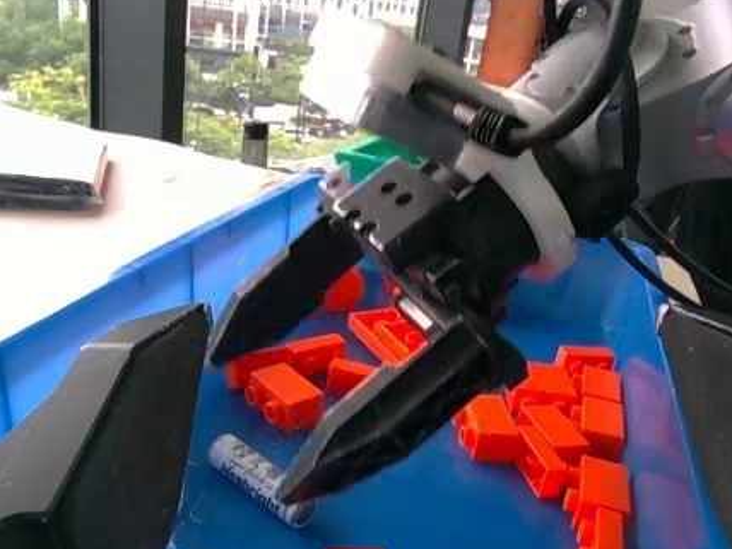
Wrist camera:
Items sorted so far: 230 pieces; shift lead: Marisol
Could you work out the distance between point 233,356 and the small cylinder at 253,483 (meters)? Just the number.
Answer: 0.062
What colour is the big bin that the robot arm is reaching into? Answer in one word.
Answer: Blue
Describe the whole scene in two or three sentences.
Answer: A robot arm with a black two-fingered gripper reaches over a large blue bin holding a battery and a scattering of red-orange toy bricks. Beside the bin is a pale table with a dark object on it, and windows behind look out on trees and buildings. Dark gripper fingers also show at the left and right edges of the photo.
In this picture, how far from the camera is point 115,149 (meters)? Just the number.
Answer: 0.727
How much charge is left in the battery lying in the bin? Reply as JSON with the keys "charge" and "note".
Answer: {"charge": null, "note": "The photo can't show how much charge the battery has left."}
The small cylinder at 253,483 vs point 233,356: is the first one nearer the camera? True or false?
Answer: True
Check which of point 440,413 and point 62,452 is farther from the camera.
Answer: point 440,413
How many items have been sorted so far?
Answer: 230 pieces
